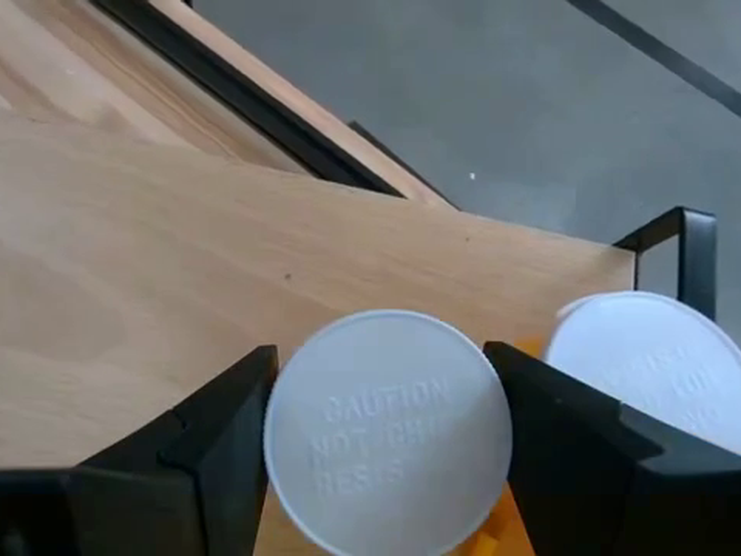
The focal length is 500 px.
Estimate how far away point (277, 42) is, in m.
1.316
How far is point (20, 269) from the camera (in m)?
0.156
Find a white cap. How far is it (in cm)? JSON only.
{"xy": [388, 422], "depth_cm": 8.6}
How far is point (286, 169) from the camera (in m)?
0.325
